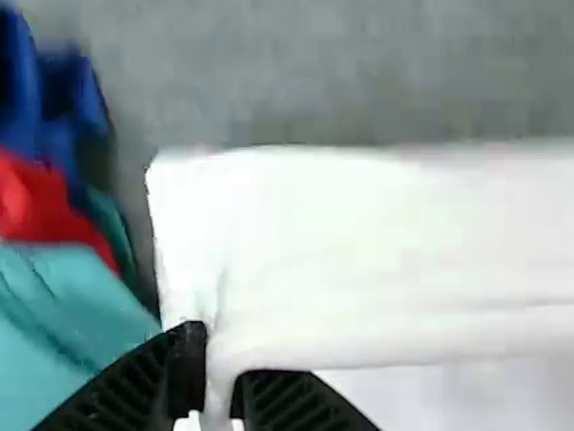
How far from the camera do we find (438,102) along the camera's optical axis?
213 mm

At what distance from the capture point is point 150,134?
214mm

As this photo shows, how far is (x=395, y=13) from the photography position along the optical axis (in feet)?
0.70

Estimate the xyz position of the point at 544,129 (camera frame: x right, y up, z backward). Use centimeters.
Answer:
(8.5, 2.9, -21.3)

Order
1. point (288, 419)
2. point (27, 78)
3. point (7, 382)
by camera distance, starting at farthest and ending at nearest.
point (27, 78) > point (7, 382) > point (288, 419)

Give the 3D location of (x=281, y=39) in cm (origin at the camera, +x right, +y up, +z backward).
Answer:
(-0.2, 6.1, -21.5)

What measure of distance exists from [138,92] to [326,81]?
0.219 ft

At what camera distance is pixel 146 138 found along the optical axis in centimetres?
21.4

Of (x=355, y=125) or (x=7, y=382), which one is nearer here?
(x=7, y=382)

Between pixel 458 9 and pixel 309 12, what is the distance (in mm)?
50

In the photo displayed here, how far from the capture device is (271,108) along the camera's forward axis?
21.4 centimetres

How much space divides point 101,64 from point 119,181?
0.04 meters

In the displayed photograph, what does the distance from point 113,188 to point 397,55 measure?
11.0 cm

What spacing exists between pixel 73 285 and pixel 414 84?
0.13 m

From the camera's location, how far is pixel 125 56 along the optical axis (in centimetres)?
21.5

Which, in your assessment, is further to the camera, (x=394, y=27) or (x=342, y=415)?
(x=394, y=27)

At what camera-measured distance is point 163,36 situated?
0.21 metres

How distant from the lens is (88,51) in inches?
8.47

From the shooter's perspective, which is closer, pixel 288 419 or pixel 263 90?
pixel 288 419

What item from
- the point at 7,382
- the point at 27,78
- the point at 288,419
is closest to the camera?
the point at 288,419

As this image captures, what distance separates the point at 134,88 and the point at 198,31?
0.03 m

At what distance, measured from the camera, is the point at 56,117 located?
202mm

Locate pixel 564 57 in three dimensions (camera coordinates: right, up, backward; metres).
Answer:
(0.092, 0.052, -0.213)
